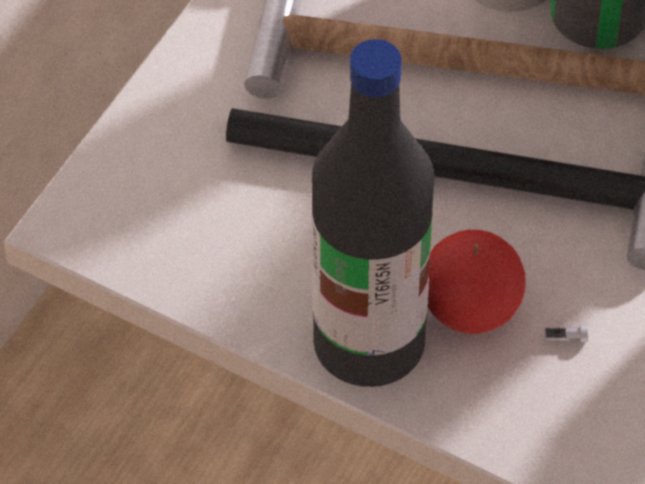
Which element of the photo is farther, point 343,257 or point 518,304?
point 518,304

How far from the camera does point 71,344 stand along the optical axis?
8.441 feet

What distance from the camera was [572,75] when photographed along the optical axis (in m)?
1.871

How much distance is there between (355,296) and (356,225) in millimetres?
78

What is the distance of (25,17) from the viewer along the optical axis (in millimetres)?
2305

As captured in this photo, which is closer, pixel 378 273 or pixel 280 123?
pixel 378 273

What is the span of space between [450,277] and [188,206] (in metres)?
0.214

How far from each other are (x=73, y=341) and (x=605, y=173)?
0.894 meters

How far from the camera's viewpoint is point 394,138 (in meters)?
1.563

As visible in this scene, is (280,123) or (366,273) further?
(280,123)

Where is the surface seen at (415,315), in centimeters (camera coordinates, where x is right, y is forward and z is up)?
(6.1, 169.5, -4.8)

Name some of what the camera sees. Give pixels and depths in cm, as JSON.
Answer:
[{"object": "bottle", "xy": [372, 231], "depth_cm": 159.5}]

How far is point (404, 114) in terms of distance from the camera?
1.875 m

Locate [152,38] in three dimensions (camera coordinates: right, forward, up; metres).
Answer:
(-0.169, 2.589, 0.202)

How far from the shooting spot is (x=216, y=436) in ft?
8.242

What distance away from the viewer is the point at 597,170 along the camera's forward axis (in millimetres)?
1815

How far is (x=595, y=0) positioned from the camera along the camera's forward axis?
6.097 feet

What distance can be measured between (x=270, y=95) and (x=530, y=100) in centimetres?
18.8
